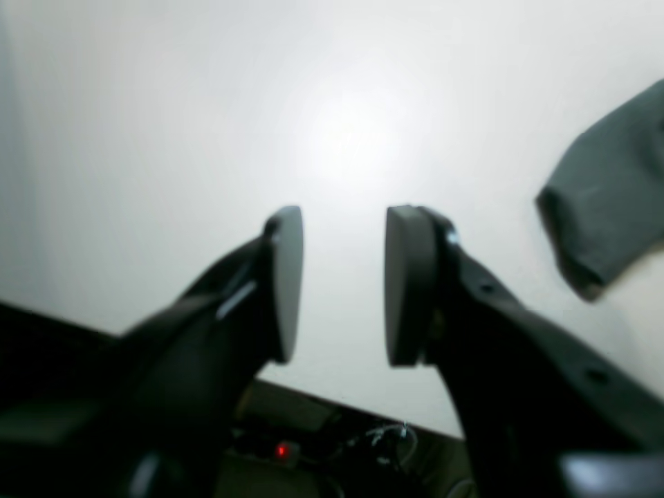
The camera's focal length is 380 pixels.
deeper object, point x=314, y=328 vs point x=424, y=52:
Point x=424, y=52.
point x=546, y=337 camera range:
62 mm.
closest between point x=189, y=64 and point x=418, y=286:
Point x=418, y=286.
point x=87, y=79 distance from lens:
246 mm.
